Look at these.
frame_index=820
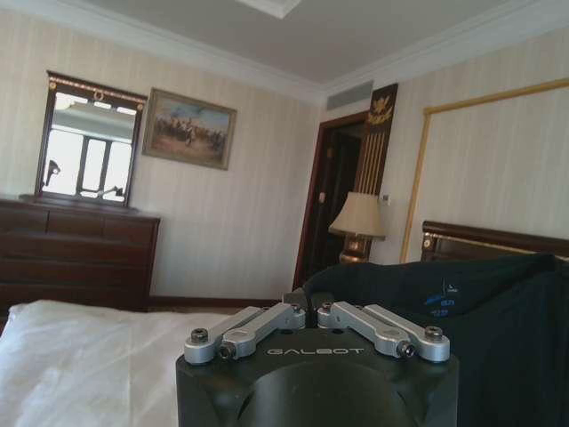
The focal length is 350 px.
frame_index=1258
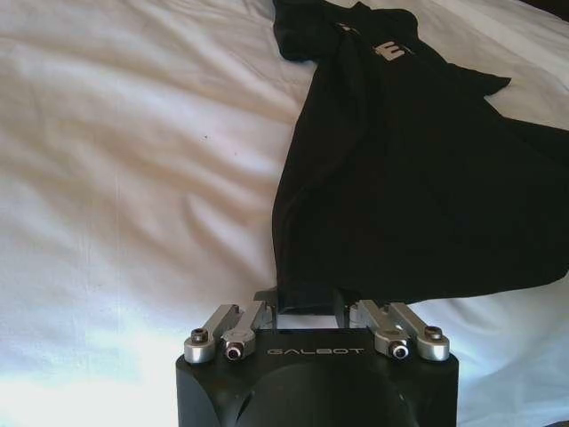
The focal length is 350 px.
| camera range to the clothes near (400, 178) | 30 centimeters |
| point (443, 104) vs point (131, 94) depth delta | 15 centimeters |
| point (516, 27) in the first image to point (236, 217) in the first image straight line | 264 centimeters |
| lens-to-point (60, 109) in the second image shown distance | 25 centimeters |
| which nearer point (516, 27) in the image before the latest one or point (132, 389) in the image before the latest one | point (132, 389) in the image before the latest one |
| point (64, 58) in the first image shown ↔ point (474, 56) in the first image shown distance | 305 centimeters |
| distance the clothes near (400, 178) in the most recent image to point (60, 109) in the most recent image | 27 centimeters |
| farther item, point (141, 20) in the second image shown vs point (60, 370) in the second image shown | point (141, 20) in the second image shown |
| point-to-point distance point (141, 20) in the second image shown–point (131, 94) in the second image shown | 16 centimeters |
